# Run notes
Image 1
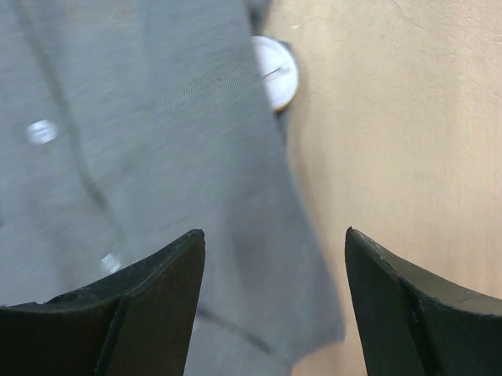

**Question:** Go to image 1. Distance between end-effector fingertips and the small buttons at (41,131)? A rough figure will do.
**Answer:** 153mm.

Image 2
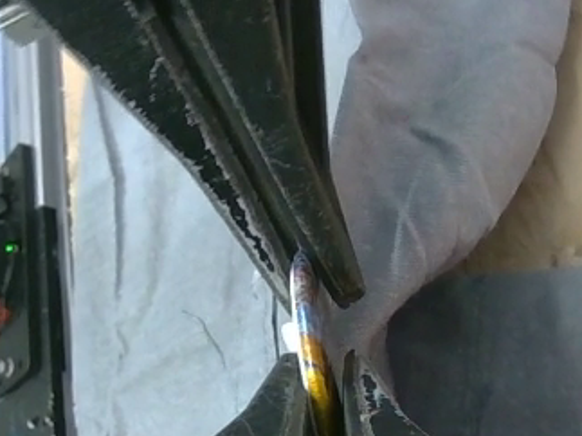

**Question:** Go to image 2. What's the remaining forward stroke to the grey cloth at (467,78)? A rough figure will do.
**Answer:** 110mm.

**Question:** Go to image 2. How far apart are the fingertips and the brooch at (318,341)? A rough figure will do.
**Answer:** 25mm.

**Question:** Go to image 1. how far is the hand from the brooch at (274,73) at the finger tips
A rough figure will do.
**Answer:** 119mm.

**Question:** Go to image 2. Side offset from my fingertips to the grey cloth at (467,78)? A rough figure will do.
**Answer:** Right 42mm.

